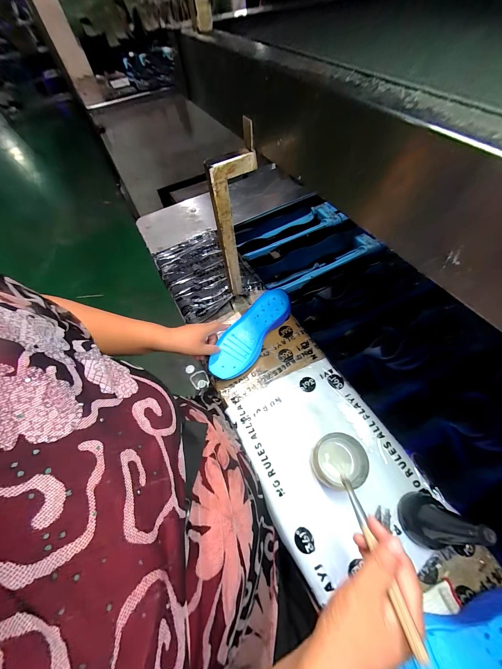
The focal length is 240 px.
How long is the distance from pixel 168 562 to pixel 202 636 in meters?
0.113

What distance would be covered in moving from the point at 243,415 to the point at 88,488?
34.4cm

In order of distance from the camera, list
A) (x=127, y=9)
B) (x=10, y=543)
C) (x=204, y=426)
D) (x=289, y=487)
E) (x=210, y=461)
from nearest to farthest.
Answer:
(x=10, y=543) → (x=210, y=461) → (x=204, y=426) → (x=289, y=487) → (x=127, y=9)

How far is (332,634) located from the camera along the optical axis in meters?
0.209

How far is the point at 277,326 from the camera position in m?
0.583

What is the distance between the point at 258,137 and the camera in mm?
343

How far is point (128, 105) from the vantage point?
115.0 cm

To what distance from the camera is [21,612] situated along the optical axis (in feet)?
0.401

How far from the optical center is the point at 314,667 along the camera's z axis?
0.659 feet

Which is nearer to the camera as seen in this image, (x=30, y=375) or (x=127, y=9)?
(x=30, y=375)

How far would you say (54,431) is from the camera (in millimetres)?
156

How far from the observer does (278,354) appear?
556mm

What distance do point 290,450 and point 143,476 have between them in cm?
31.6

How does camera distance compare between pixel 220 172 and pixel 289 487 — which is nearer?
pixel 220 172

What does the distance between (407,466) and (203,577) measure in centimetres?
36.6

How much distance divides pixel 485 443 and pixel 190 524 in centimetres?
52.6

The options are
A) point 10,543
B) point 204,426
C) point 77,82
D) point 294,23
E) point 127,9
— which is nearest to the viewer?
point 10,543

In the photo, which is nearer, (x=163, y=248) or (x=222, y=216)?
(x=222, y=216)

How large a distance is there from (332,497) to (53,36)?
2.229 meters

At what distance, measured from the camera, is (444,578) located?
348 mm

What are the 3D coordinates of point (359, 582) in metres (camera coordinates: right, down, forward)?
(0.099, 0.225, 0.222)

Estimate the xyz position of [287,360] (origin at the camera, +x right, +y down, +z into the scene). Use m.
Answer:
(0.081, 0.057, 0.546)

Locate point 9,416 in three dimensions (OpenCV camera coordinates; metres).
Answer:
(-0.142, 0.048, 0.143)
